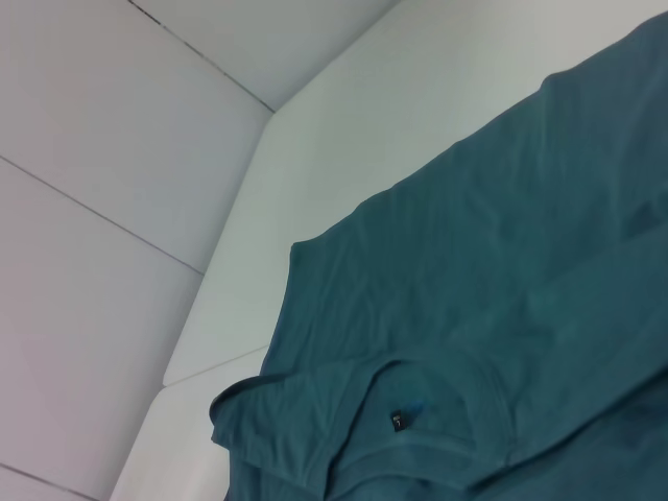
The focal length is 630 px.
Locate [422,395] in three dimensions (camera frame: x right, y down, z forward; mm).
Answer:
(60, 105, 467)

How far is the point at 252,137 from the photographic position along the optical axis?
1249 millimetres

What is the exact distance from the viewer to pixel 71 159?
3.316ft

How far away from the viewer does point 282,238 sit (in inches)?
34.52

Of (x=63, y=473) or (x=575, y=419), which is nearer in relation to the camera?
(x=575, y=419)

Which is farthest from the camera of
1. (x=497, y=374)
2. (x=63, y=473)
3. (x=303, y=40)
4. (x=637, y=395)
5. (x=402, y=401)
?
(x=303, y=40)

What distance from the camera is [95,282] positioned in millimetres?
989

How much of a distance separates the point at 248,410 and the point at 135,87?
0.70m

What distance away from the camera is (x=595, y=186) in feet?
1.44

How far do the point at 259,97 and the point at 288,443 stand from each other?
0.85 metres

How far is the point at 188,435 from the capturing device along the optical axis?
77.6 centimetres

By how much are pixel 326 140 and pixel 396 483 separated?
605mm

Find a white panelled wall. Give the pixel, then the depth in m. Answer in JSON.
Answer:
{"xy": [116, 157], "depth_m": 1.058}

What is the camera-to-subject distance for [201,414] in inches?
30.57

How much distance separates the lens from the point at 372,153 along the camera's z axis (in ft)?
2.56

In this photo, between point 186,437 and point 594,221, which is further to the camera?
point 186,437

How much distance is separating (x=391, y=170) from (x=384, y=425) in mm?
319

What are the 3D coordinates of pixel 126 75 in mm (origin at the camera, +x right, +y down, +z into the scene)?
(-369, -307, 1104)
